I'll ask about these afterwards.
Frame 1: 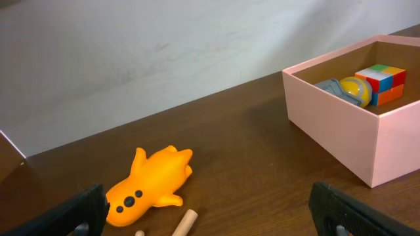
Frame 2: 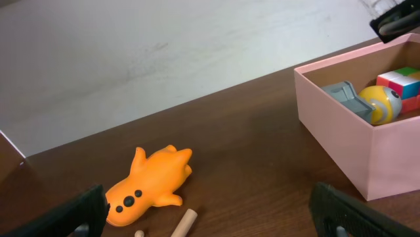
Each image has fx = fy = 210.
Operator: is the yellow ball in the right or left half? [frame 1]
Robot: right
